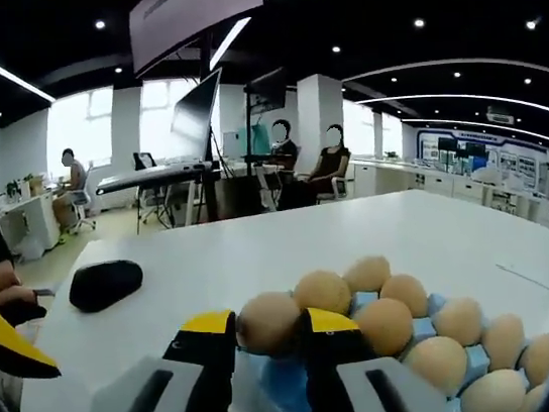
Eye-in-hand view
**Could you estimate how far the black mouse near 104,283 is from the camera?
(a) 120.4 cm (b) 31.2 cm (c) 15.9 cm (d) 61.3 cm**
(c) 15.9 cm

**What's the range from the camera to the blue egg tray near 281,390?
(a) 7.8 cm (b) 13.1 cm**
(a) 7.8 cm

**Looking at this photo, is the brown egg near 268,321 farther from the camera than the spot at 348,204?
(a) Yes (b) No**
(b) No

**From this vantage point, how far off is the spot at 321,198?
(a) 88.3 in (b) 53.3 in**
(a) 88.3 in

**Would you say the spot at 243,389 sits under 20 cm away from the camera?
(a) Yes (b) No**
(a) Yes

